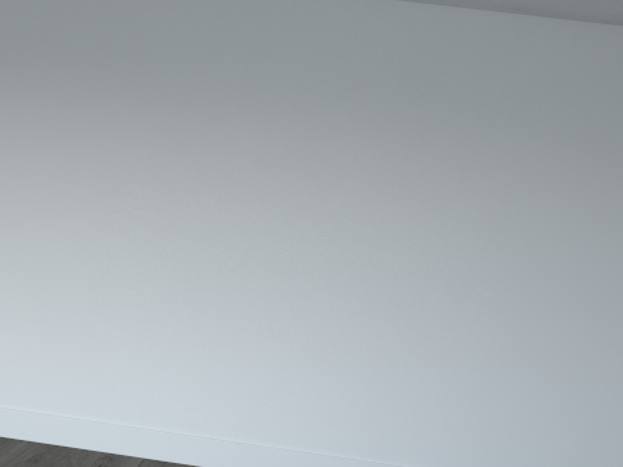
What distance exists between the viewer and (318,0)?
316 inches

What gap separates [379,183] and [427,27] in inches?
42.5

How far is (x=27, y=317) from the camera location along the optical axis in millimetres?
7905

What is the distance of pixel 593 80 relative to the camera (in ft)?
26.4

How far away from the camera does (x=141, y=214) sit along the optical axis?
7.94 m

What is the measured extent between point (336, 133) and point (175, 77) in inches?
44.8

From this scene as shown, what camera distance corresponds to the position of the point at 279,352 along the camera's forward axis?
26.1 feet

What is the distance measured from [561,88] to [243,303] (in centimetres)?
251

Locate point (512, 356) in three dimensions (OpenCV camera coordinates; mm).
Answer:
(1289, 795, 7991)

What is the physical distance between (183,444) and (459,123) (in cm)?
278

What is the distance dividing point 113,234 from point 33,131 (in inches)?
34.9

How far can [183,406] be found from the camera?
7920 mm

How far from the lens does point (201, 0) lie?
7.99 metres

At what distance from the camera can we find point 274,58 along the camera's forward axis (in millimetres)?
7998

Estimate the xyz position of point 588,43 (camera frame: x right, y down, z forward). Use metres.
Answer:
(1.80, -1.24, 8.05)

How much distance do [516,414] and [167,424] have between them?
2.27 metres

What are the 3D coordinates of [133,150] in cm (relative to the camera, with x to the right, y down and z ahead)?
(-119, -55, 795)

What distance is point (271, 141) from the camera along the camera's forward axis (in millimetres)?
7980
